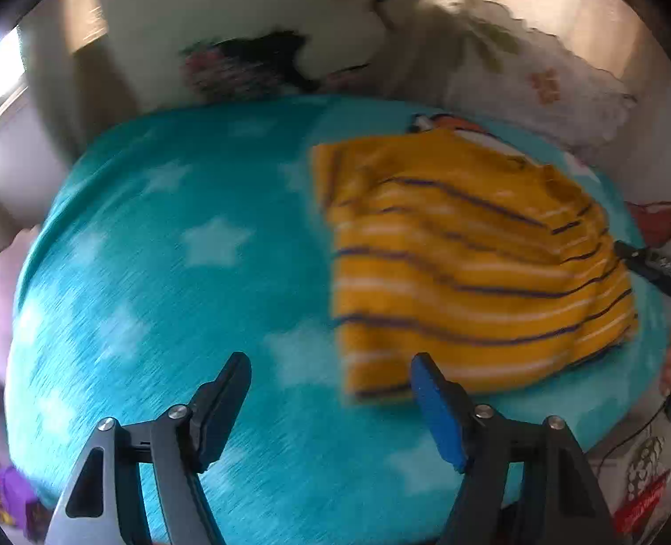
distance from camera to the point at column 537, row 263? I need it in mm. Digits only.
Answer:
206
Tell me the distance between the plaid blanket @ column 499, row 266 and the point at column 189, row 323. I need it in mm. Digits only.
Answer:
No plaid blanket in view
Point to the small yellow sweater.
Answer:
column 475, row 270
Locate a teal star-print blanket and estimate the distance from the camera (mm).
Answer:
column 192, row 262, 198 mm
